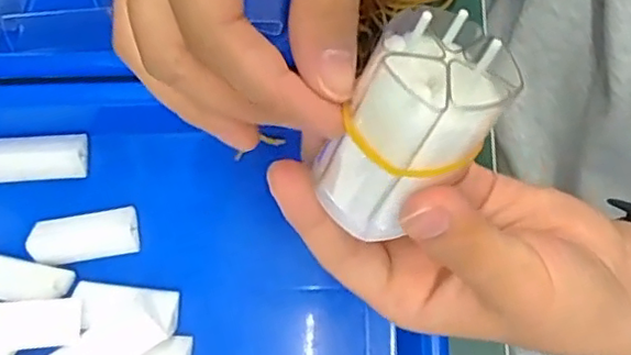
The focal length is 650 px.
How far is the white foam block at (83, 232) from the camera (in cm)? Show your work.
Edges: (25, 248), (139, 229)
Real size ≈ 5.3 cm
Size in the image = √((139 - 25)² + (248 - 229)²) = 116 px
Depth = focal length × real size / size in the image = 650 × 5.3 / 116 = 29.7 cm
